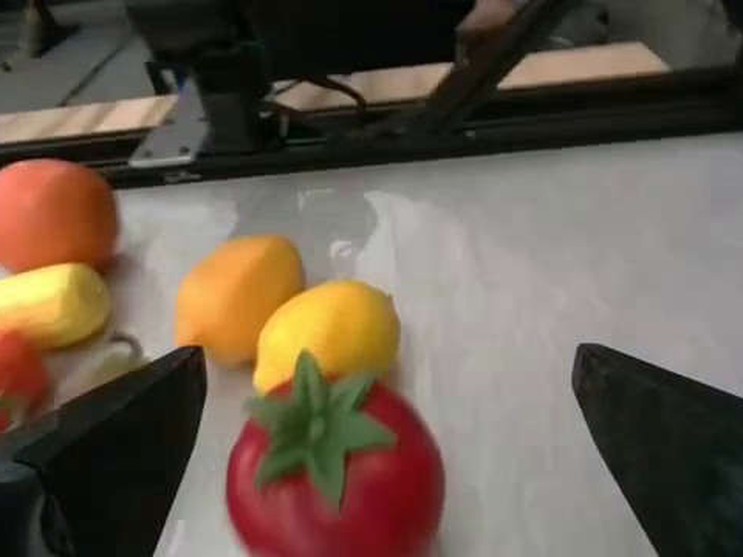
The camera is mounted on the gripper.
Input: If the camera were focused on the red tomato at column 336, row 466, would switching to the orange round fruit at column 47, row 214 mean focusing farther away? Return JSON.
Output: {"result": "yes"}
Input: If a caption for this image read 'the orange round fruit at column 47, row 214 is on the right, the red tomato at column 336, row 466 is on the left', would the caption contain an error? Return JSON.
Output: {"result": "yes"}
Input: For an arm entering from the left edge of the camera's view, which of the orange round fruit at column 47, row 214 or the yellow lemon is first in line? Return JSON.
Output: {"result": "the orange round fruit"}
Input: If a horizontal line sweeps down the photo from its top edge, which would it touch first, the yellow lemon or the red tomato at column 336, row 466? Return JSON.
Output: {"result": "the yellow lemon"}
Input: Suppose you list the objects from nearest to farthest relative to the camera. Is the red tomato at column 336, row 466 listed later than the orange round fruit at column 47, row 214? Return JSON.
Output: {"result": "no"}
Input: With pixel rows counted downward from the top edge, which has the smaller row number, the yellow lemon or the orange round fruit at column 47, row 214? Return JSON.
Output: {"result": "the orange round fruit"}
